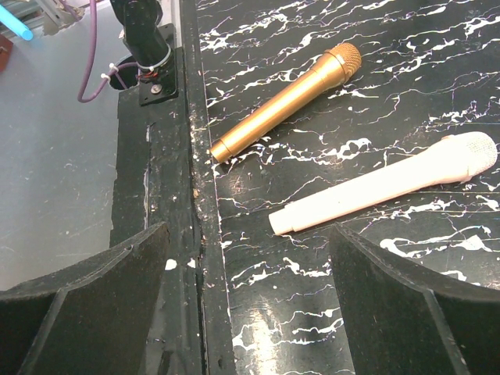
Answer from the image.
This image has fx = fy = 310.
does the gold microphone @ x=339, y=62 fall within 20 centimetres of gripper tips no
Is the pale pink-cream microphone @ x=461, y=156 located at the right of the gripper, in this picture? yes
Report the distance the pale pink-cream microphone @ x=461, y=156 lies ahead of the fingertips along the gripper's heading. about 13.5 centimetres
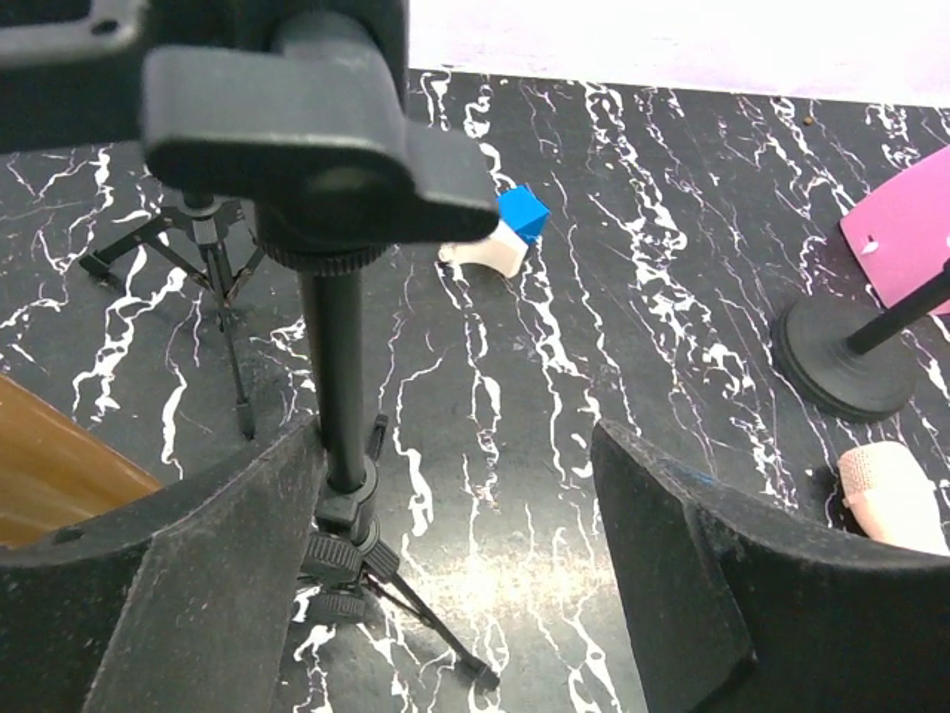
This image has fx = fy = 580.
does the pale pink-cream microphone @ x=888, y=493 fall within 20 centimetres of gripper tips no
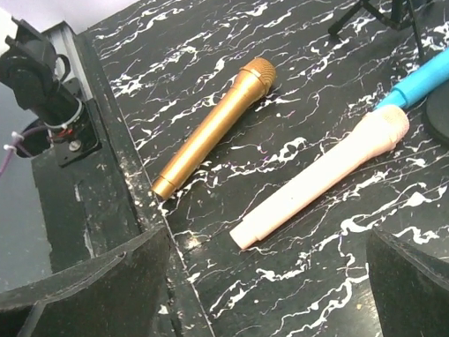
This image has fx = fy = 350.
does the gold microphone @ x=254, y=80 fall within 20 centimetres of gripper tips no
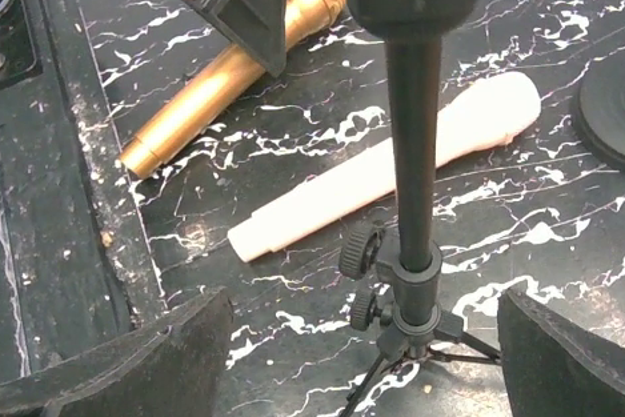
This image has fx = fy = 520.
does the smooth cylindrical handle @ x=497, y=107 fall within 10 centimetres of gripper tips no
